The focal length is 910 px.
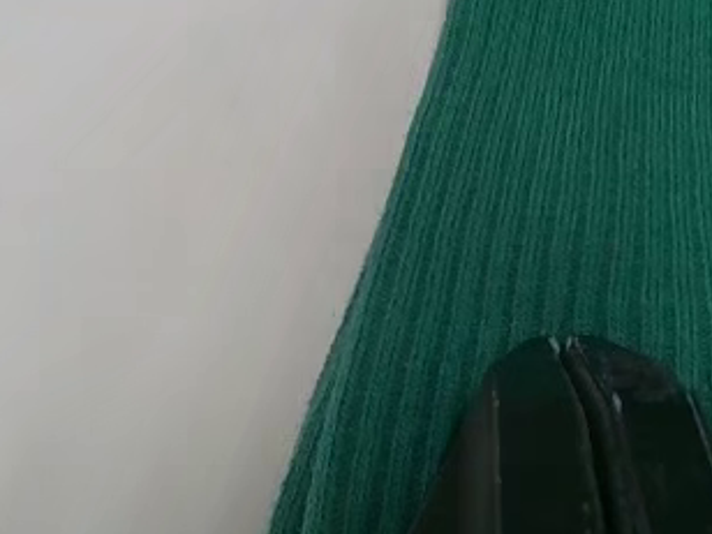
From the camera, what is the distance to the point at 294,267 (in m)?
0.11

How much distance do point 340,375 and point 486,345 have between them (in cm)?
1.5

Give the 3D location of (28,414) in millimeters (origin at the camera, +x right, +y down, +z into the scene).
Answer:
(-34, 16, 101)

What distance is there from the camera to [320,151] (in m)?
0.12

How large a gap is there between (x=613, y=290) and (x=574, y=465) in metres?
0.04

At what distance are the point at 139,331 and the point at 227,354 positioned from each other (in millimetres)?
10

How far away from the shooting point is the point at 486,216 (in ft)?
0.33

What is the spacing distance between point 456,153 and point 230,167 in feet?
0.10

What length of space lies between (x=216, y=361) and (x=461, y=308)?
0.03m

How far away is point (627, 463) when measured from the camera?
65 mm

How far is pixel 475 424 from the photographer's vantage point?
7.1cm

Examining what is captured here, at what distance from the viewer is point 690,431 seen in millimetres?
68

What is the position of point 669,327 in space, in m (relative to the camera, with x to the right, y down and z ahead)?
(0.034, 0.007, 0.097)

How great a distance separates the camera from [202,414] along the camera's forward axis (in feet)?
0.33

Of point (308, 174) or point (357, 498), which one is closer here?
point (357, 498)

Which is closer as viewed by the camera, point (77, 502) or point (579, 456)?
point (579, 456)

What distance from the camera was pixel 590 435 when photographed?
6.9 cm

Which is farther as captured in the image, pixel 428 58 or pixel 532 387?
pixel 428 58

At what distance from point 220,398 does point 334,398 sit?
2.1 cm

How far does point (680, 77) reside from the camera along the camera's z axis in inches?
4.39

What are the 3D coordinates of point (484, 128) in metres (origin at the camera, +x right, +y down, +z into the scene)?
(0.015, -0.016, 0.105)
